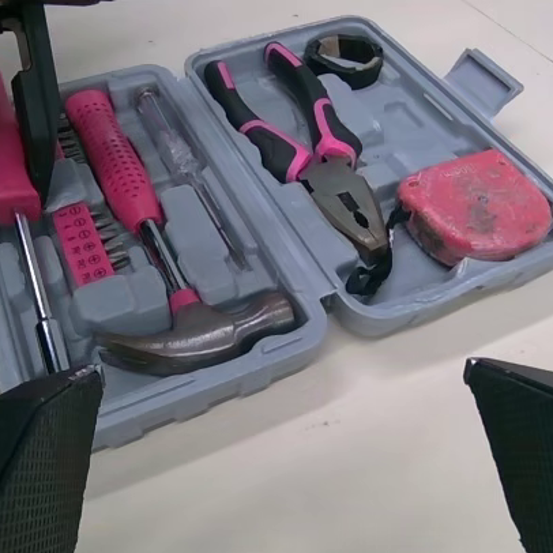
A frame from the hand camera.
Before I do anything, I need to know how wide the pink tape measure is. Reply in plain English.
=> The span of the pink tape measure from edge to edge is 2.4 inches.
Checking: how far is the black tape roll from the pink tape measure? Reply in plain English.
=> Taking depth into account, the black tape roll and the pink tape measure are 5.9 inches apart.
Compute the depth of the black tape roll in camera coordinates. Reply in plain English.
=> The black tape roll appears at a camera distance of 12.9 inches.
